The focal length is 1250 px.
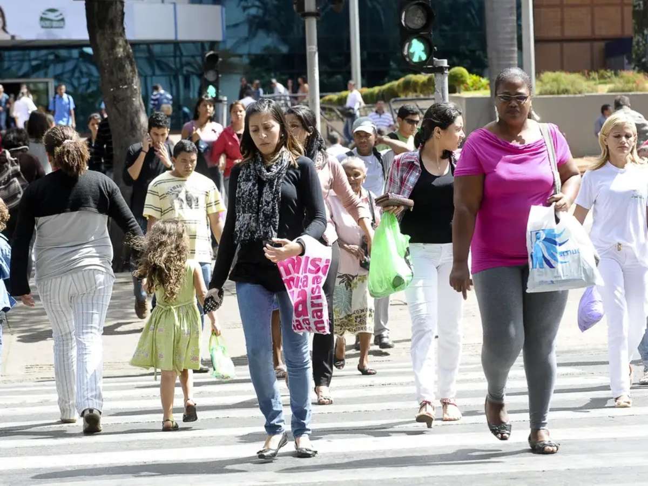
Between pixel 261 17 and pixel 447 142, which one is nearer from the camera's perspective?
pixel 447 142

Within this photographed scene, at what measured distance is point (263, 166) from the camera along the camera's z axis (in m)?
6.42

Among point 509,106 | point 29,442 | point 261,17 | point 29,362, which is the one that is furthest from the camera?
point 261,17

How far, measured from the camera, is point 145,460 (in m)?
6.62

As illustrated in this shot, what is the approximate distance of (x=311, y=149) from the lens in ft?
26.8

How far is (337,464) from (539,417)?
1.03m

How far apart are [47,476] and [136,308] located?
255 inches

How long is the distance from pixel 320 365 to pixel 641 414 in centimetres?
206

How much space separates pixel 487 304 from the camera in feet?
19.8

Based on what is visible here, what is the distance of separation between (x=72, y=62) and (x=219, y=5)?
630 cm

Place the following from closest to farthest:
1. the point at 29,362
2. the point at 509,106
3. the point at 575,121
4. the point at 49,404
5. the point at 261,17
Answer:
the point at 509,106
the point at 49,404
the point at 29,362
the point at 575,121
the point at 261,17

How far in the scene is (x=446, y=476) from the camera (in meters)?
5.80

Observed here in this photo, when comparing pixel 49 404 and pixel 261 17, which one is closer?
pixel 49 404

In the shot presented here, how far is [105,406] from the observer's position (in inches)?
343

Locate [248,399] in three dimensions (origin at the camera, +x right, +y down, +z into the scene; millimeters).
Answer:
(-534, 1104, 8805)

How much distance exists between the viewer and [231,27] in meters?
49.7

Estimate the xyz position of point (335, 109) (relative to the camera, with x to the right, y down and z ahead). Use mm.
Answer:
(307, -3523, 33125)

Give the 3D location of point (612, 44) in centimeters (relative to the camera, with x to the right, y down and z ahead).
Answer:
(1062, -731, 4612)

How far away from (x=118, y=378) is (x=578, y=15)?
38.3 m

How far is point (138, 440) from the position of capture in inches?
287

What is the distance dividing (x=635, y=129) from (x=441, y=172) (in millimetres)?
1425

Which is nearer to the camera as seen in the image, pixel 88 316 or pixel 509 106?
pixel 509 106

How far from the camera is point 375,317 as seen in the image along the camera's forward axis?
11.3 meters
